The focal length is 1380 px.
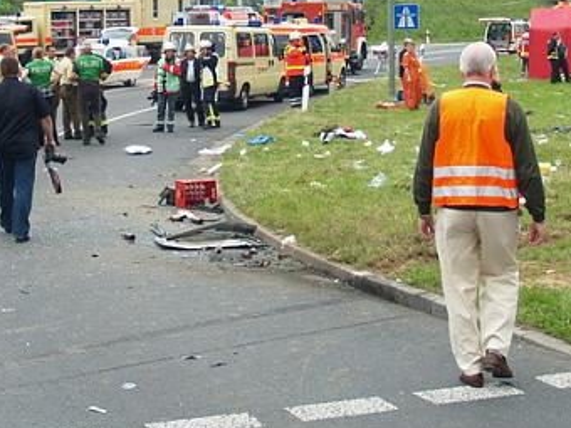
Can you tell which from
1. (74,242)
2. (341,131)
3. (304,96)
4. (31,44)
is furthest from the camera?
(31,44)

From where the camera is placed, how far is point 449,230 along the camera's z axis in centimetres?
758

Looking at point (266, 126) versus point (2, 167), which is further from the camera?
point (266, 126)

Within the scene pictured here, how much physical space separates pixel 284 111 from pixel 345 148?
37.9 feet

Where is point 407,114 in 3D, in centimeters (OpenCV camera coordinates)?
(247, -201, 2808)

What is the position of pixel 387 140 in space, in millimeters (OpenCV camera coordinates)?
(1607, -1174, 21968)

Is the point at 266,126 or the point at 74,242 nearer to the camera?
the point at 74,242

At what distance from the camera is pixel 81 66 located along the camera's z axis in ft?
78.0

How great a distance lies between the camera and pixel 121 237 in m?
13.5

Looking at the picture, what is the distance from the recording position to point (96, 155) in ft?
72.9

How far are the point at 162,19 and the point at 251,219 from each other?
168ft

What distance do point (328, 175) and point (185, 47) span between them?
1326 centimetres

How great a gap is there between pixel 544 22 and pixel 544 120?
50.6ft

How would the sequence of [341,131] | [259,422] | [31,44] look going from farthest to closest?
[31,44]
[341,131]
[259,422]

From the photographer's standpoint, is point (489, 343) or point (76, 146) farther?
point (76, 146)

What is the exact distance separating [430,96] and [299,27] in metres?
8.48

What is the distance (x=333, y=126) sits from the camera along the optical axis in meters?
25.0

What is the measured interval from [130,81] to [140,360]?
3883 centimetres

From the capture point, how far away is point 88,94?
23.8 m

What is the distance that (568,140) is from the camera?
2150 centimetres

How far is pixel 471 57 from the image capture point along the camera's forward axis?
7629 mm

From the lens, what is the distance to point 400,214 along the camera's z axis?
13481 millimetres

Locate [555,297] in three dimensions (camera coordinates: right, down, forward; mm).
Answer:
(1790, 552, 9343)
